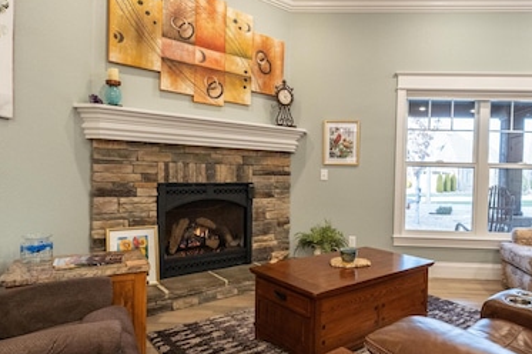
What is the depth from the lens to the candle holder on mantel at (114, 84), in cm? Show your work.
Edge pixels: (113, 67), (113, 105)
True size across the view ≈ 28.2 cm
Size in pixels = 105 − 67 = 38 px
Focal length ≈ 360 px
Depth = focal length × true size ÷ size in pixels = 360 × 28.2 ÷ 38 = 267.2 cm
